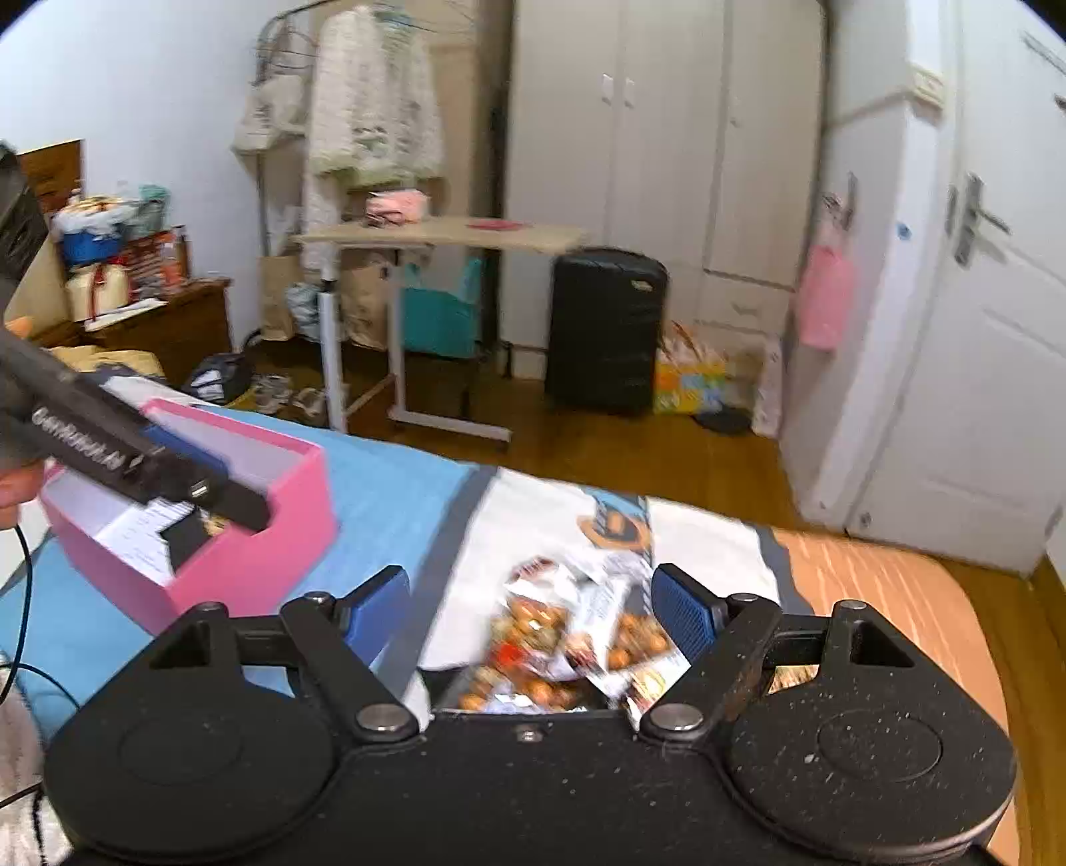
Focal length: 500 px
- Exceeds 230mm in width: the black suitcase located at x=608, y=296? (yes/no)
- yes
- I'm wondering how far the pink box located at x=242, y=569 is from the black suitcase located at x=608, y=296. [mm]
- approx. 1334mm
